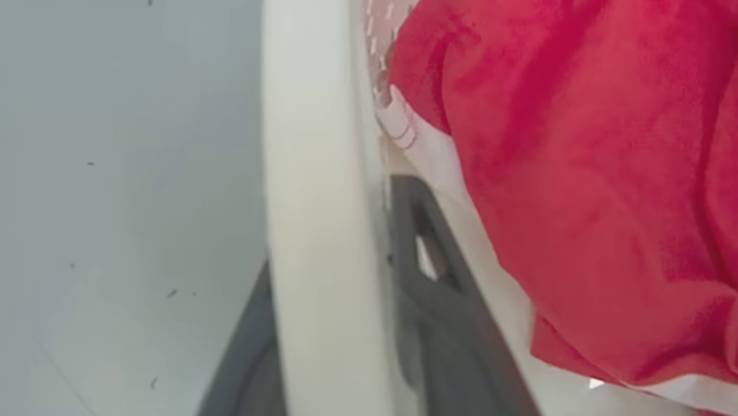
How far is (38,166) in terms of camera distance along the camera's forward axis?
0.23m

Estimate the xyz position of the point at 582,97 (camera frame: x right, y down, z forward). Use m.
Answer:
(0.065, -0.034, 0.198)

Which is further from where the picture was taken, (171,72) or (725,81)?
(171,72)

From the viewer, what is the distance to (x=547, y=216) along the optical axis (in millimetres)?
194

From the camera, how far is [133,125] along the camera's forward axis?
0.24m

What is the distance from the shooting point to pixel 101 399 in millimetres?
230

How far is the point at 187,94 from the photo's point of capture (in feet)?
0.78

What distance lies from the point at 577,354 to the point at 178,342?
13.2 cm

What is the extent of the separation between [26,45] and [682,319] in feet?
0.77

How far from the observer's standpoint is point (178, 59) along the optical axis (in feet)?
0.78

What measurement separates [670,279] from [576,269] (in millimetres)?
26

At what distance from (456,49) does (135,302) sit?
139 millimetres

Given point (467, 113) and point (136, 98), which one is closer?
point (467, 113)

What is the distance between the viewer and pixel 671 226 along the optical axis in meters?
0.19

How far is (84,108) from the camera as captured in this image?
9.25 inches

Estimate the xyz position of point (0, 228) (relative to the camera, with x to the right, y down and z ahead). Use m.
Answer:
(-0.128, 0.007, 0.231)

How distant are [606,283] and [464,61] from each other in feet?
0.25

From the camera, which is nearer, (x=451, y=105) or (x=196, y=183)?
(x=451, y=105)

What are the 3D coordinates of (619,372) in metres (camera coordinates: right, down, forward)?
(0.071, 0.046, 0.191)

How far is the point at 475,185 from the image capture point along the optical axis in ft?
0.65

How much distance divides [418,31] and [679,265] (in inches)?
3.99
